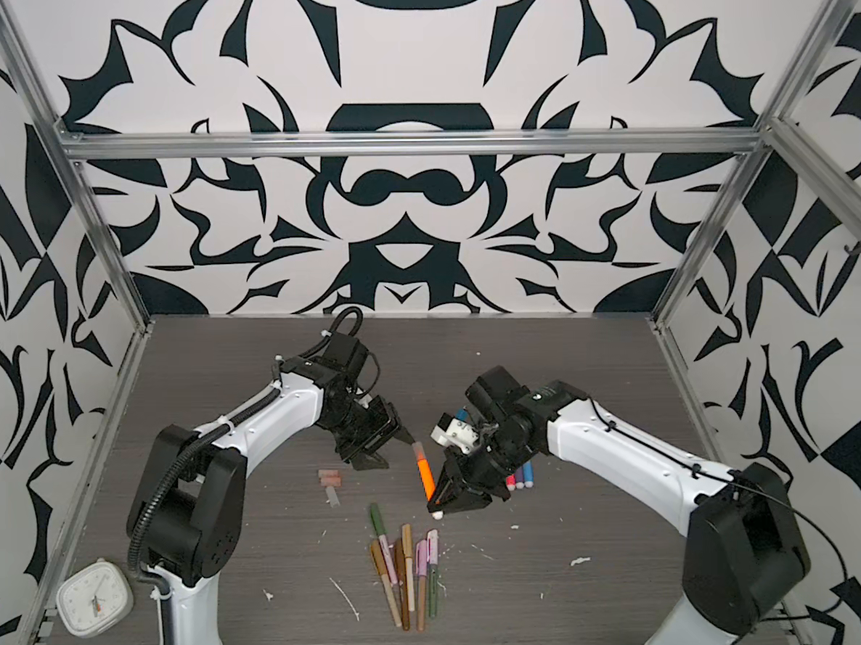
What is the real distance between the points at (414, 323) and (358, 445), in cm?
48.2
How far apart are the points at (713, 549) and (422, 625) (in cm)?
47.7
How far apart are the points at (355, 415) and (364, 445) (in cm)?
5.4
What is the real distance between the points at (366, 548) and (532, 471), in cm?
32.5
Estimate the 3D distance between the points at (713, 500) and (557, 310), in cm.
84.7
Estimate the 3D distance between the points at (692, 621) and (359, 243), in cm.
85.3
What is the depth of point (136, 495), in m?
0.528
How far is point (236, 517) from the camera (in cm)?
54.7
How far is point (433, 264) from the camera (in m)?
1.173
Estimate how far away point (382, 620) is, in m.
0.829
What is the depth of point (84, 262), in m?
1.061
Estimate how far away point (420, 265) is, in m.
1.175
